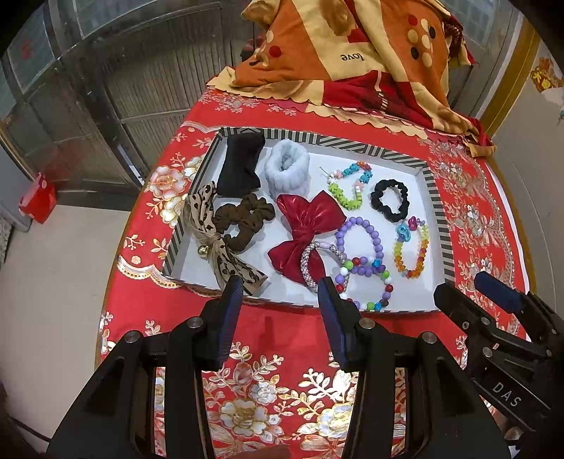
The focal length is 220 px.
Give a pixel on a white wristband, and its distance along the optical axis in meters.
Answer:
(287, 166), 0.255 meters

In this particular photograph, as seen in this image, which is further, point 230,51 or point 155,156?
point 155,156

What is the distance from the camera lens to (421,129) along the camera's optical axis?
37.8 centimetres

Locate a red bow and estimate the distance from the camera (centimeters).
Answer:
(306, 226), 23.6 centimeters

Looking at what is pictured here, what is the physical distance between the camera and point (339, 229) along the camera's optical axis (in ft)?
0.833

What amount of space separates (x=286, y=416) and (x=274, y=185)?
256 mm

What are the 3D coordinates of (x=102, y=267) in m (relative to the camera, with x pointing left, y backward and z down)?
(1.119, -1.030, 0.234)

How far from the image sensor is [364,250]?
0.808 feet

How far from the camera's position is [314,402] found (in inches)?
6.79

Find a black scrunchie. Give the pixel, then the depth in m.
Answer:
[389, 199], 0.281 m

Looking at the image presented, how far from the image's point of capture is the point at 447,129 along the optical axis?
1.218 feet

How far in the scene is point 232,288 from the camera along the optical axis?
0.347 feet

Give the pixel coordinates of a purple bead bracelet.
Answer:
(359, 243)

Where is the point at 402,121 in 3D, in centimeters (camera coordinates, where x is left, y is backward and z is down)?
(-27.1, -37.7, -23.8)

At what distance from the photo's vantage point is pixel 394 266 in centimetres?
23.8

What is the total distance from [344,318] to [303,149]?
0.738 feet

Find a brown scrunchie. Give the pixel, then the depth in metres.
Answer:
(243, 222), 0.234 metres

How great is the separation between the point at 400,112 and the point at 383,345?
49.5cm

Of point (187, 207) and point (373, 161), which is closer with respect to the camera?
point (187, 207)

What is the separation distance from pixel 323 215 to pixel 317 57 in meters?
0.393

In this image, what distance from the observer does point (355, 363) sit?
0.066m

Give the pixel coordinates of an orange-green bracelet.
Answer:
(412, 247)

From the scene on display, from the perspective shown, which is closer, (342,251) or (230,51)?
(342,251)
